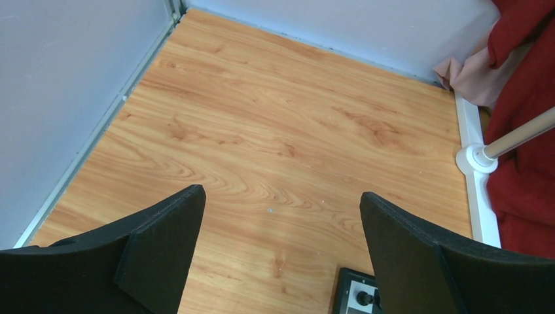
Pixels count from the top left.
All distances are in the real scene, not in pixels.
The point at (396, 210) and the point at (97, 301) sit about 10 cm from each other.
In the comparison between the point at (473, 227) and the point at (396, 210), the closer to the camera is the point at (396, 210).
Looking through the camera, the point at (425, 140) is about 51 cm away.
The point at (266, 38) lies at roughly 56 cm from the camera.
